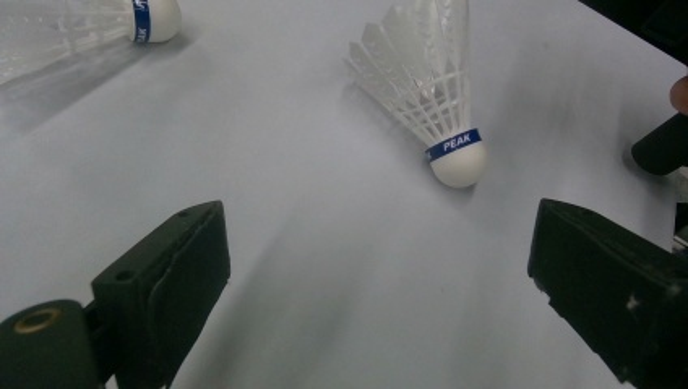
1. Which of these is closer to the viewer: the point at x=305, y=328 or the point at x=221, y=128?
The point at x=305, y=328
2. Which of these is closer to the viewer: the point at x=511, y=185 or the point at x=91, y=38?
The point at x=91, y=38
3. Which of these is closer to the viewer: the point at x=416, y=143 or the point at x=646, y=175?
The point at x=416, y=143
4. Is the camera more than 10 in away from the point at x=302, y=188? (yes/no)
No
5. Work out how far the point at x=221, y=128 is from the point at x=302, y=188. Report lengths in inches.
Approx. 1.8 in
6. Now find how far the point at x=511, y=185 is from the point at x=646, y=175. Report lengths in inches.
Approx. 3.9 in
